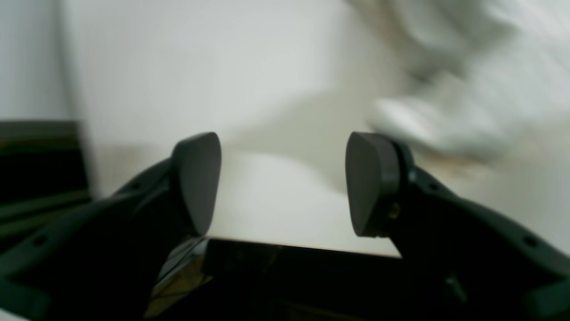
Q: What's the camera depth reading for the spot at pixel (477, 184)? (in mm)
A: Approximately 198 millimetres.
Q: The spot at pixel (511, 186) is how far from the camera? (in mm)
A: Approximately 192 millimetres.
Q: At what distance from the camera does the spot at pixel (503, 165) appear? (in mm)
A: Approximately 191 millimetres.
